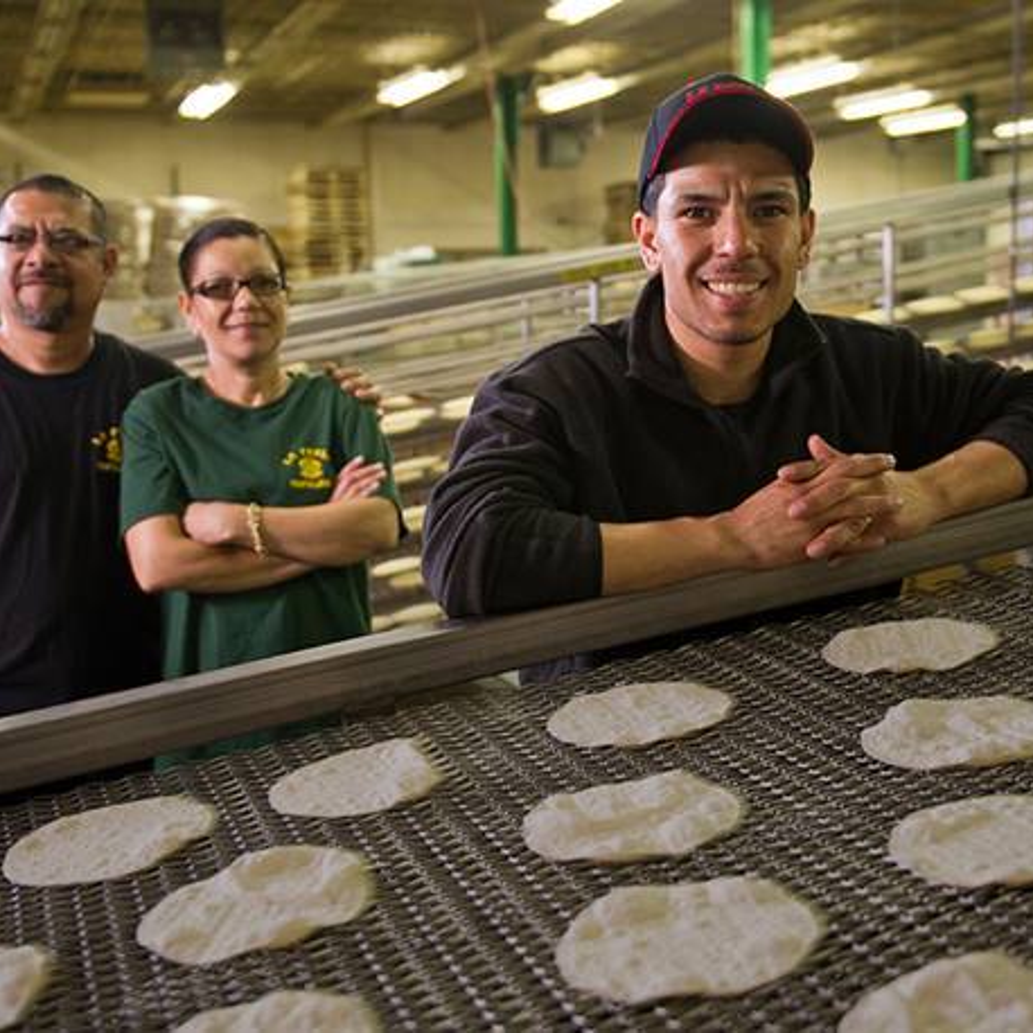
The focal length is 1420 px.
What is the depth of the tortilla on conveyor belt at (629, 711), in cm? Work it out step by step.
Edge pixels: (545, 726), (735, 704)
True size ≈ 18.7 cm
Size in pixels = sqrt((735 - 545)^2 + (726 - 704)^2) = 191 px
Depth = focal length * true size / size in pixels = 1420 * 18.7 / 191 = 139.0 cm
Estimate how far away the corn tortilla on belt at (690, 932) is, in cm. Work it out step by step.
Edge pixels: (555, 954), (825, 929)
True size ≈ 18.2 cm
Size in pixels = sqrt((825 - 555)^2 + (954 - 929)^2) = 271 px
Depth = focal length * true size / size in pixels = 1420 * 18.2 / 271 = 95.4 cm
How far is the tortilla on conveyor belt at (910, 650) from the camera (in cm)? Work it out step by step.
Edge pixels: (821, 650), (1000, 639)
True size ≈ 18.8 cm
Size in pixels = sqrt((1000 - 821)^2 + (650 - 639)^2) = 179 px
Depth = focal length * true size / size in pixels = 1420 * 18.8 / 179 = 149.1 cm
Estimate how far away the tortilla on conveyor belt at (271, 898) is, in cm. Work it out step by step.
Edge pixels: (137, 934), (374, 874)
True size ≈ 18.5 cm
Size in pixels = sqrt((374 - 137)^2 + (934 - 874)^2) = 244 px
Depth = focal length * true size / size in pixels = 1420 * 18.5 / 244 = 107.7 cm
